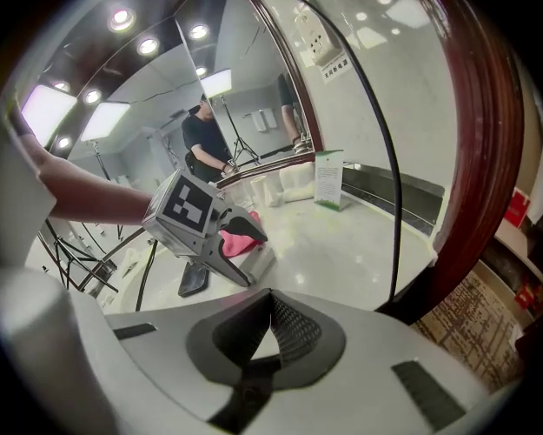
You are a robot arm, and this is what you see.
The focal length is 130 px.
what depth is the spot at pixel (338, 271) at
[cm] I'd say 18.5 centimeters.
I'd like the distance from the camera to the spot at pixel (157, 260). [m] Looks like 0.483 meters.
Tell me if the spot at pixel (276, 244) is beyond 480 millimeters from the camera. No
